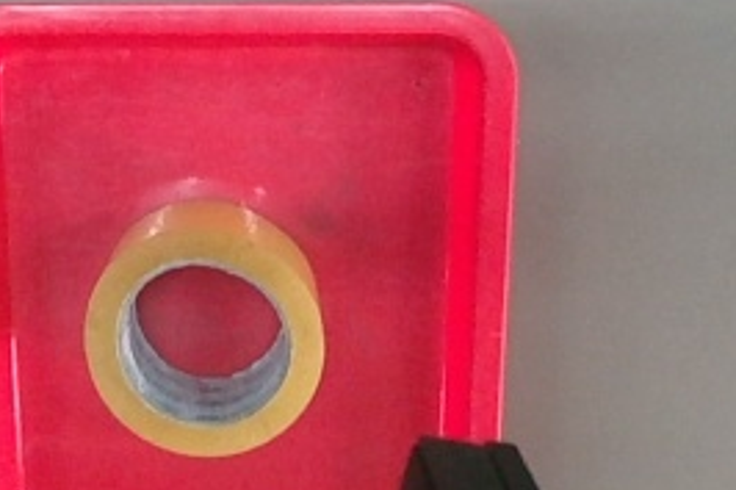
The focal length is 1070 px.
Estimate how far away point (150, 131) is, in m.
0.521
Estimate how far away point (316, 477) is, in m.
0.556
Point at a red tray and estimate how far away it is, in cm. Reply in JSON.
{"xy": [358, 123], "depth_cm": 51.7}
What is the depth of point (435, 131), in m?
0.516
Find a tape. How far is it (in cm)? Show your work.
Position in the image: (186, 413)
Edges: (203, 200), (203, 455)
Size in the image = 455 - 200 = 255 px
Actual size ≈ 11.9 cm
Depth = focal length · actual size / size in the image = 1070 · 11.9 / 255 = 49.9 cm
